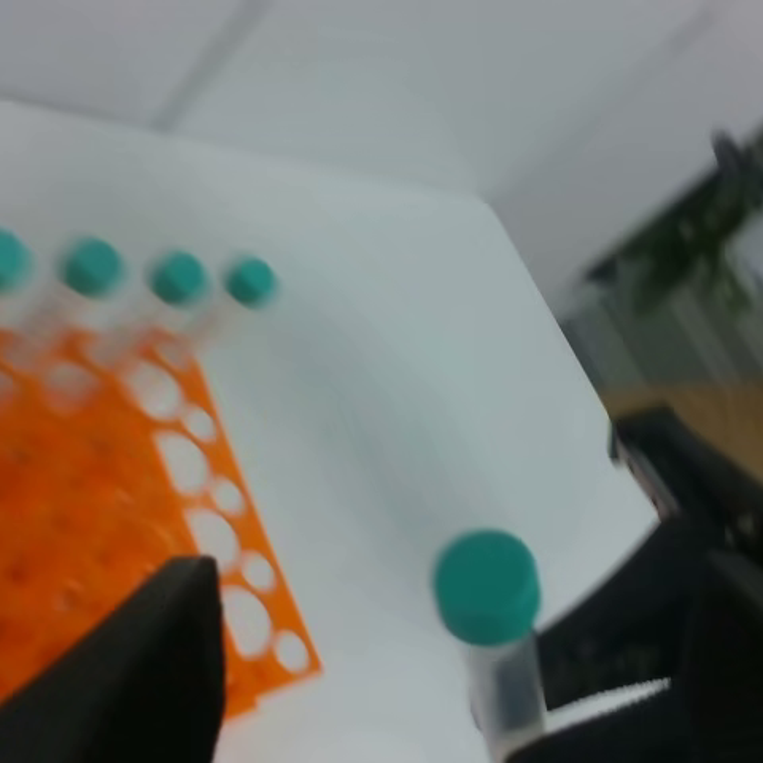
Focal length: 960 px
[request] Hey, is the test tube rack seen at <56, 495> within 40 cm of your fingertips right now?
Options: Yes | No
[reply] Yes
